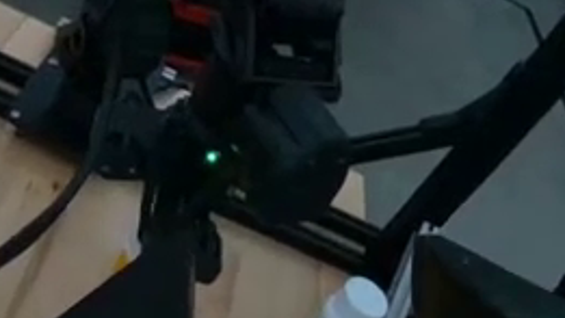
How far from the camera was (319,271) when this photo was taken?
30.49 inches

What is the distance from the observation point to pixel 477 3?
188.97 inches

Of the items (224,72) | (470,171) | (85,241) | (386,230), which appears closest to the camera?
(224,72)

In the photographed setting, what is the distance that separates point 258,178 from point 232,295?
273mm

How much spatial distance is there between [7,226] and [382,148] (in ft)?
1.168

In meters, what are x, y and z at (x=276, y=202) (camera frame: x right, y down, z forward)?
(-0.005, 0.027, 0.438)

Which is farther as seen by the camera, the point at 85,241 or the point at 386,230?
the point at 386,230

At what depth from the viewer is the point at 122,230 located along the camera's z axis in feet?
2.222

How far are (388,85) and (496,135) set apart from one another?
2.618 meters

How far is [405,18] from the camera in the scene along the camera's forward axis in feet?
13.048

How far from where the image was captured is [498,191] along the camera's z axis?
3084mm

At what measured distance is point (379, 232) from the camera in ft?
2.764

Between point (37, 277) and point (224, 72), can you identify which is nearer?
point (224, 72)

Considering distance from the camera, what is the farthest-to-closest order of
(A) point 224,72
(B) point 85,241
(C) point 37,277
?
(B) point 85,241 → (C) point 37,277 → (A) point 224,72

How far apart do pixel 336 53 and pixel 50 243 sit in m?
0.323

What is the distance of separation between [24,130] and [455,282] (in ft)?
2.158

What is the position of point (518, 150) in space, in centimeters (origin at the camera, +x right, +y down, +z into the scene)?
(114.4, -4.3, 347.7)

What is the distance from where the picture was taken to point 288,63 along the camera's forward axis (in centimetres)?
45.3

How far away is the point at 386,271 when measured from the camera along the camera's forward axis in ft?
2.557

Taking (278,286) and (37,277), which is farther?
(278,286)

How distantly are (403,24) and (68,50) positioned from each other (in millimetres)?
3349

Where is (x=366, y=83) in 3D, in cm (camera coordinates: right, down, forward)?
(37.3, -34.0, 316.4)

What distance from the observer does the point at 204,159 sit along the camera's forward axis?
49.5 centimetres
